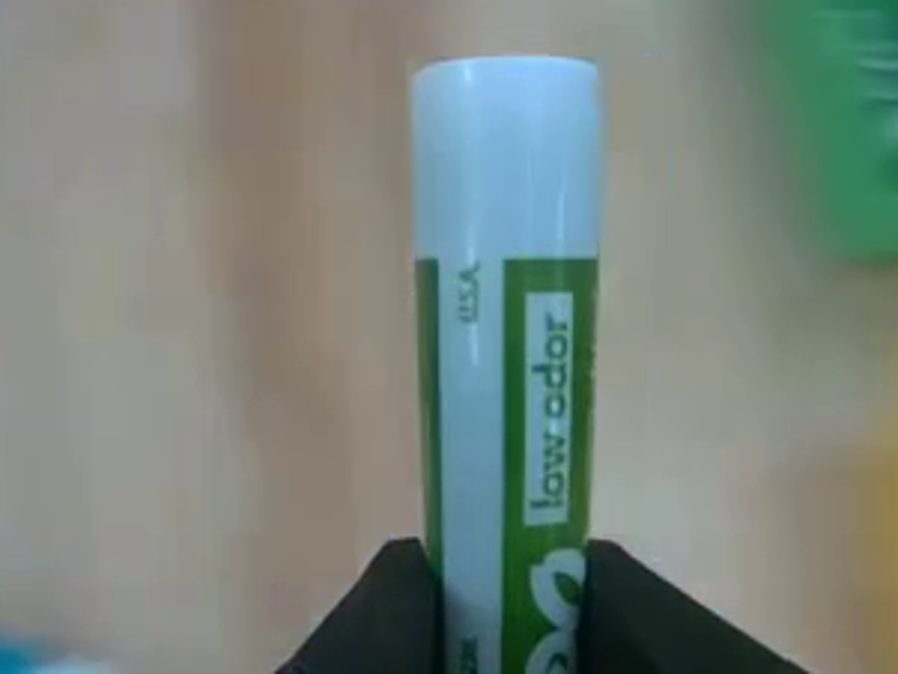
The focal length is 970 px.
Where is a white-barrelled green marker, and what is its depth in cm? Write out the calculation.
Location: (502, 466)
Endpoints: (425, 498), (589, 498)
Size in pixels = 589 - 425 = 164 px
Actual size ≈ 1.5 cm
Distance from the camera = focal length × actual size / size in pixels = 970 × 1.5 / 164 = 8.9 cm
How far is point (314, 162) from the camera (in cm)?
28.0
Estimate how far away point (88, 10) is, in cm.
29.7
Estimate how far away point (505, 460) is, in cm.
8.5
